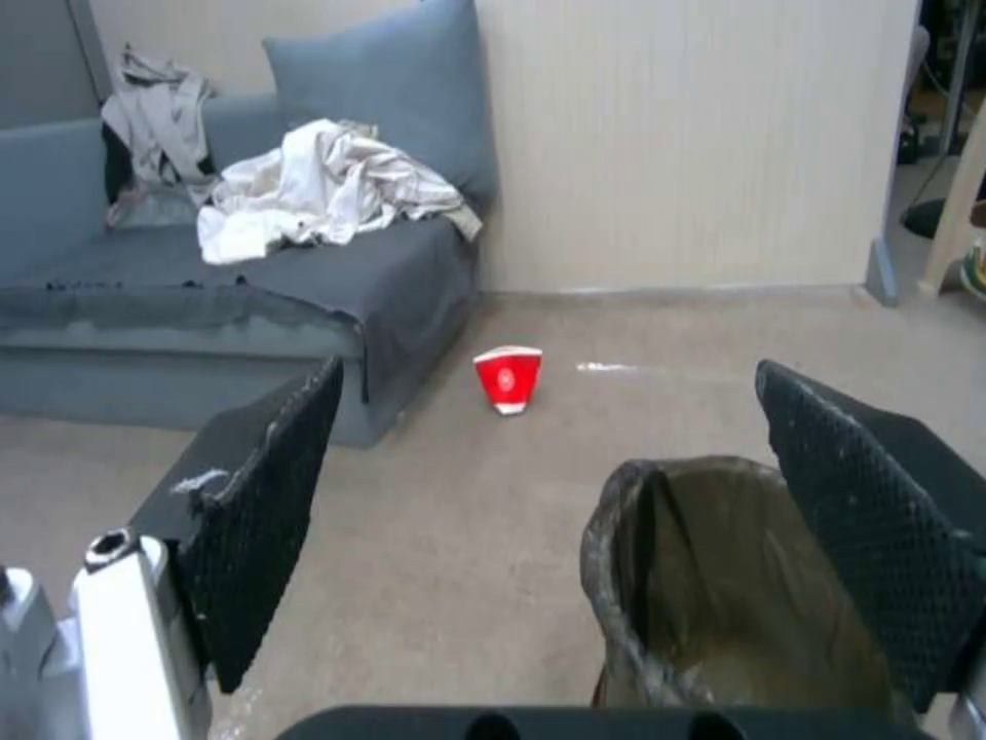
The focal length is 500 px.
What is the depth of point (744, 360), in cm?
119.7
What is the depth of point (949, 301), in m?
1.306
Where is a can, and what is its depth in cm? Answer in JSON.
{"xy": [719, 585], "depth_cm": 54.9}
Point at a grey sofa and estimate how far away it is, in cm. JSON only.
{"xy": [206, 299], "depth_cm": 104.4}
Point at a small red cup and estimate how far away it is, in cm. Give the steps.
Position in the image: (506, 378)
Endpoints: (484, 390), (540, 367)
Span in the image = √((540 − 484)² + (390 − 367)²) = 61 px
Physical span ≈ 13.0 cm
Depth = focal length × physical span ÷ span in the image = 500 × 13.0 ÷ 61 = 106.6 cm
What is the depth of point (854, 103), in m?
1.283
